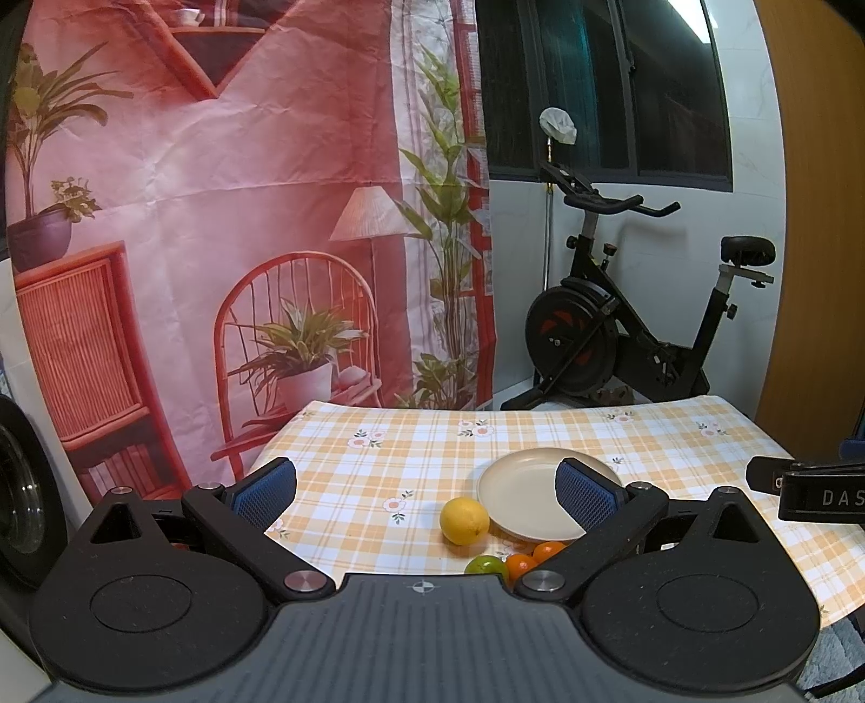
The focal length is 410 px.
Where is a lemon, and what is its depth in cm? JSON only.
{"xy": [464, 521], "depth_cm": 42.5}
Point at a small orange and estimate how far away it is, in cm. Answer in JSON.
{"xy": [518, 564], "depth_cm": 37.4}
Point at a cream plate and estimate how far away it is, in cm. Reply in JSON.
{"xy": [518, 486], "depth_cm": 53.1}
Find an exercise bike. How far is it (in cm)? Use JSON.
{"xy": [578, 347], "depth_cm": 157.1}
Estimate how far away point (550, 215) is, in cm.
181.7
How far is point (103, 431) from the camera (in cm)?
52.3
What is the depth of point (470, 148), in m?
1.075
